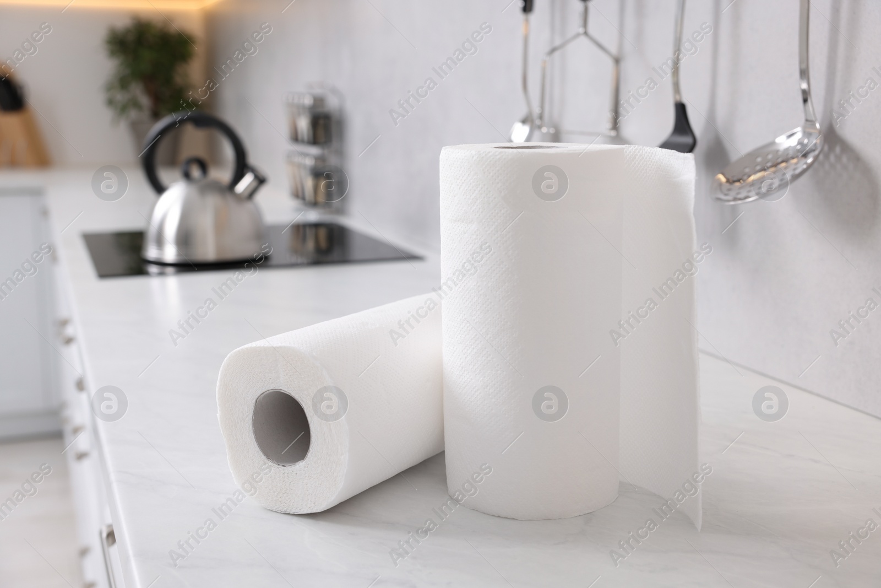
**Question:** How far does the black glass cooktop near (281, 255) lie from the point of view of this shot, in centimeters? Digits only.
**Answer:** 183.1

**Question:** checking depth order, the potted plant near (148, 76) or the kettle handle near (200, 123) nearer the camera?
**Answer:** kettle handle

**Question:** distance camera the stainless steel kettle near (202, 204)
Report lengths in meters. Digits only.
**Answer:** 1.766

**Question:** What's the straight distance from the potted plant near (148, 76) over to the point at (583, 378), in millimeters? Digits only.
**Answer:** 2430

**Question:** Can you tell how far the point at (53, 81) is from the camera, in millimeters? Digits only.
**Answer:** 3215

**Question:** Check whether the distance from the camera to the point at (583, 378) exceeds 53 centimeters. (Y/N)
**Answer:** Y.

